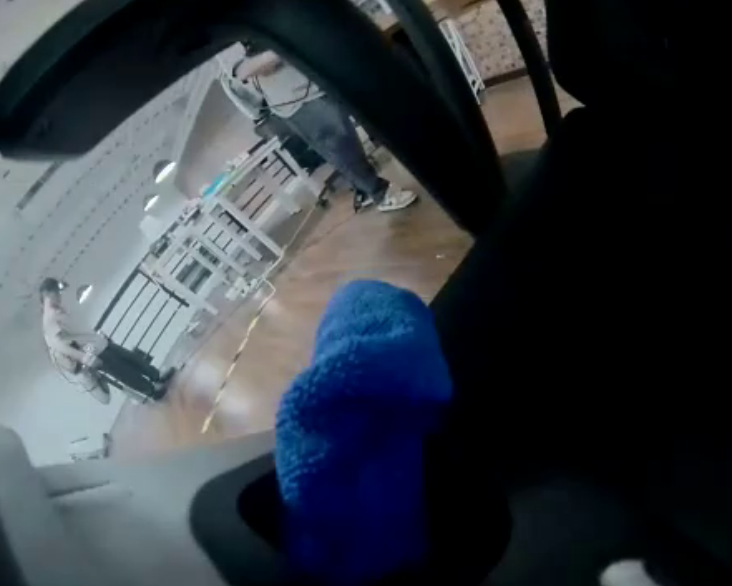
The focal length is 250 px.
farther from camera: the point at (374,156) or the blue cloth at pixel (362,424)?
the point at (374,156)
